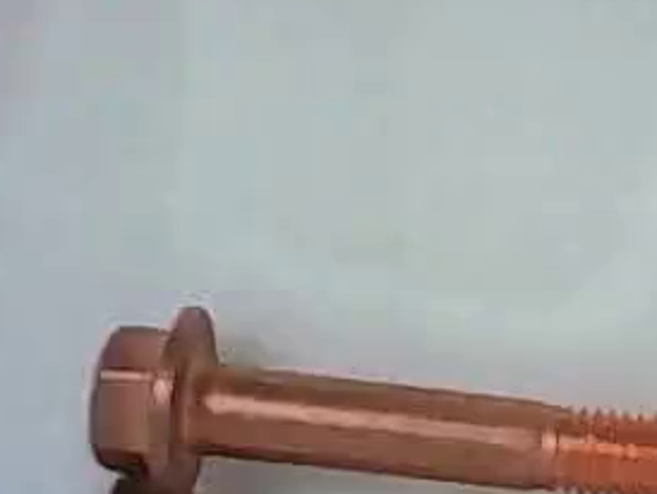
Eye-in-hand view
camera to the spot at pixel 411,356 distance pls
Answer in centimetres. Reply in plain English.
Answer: Along the camera's viewing axis, the spot at pixel 411,356 is 23.7cm out.
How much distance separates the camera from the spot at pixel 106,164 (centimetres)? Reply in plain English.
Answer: Along the camera's viewing axis, the spot at pixel 106,164 is 24.5cm out.
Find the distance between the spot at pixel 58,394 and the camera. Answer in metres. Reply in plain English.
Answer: The distance between the lens and the spot at pixel 58,394 is 0.237m.
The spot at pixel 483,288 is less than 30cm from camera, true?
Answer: yes
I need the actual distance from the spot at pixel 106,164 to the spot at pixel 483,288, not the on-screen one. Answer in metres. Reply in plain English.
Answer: Measured point to point, the spot at pixel 106,164 and the spot at pixel 483,288 are 0.086m apart.
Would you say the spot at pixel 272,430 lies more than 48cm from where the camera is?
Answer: no
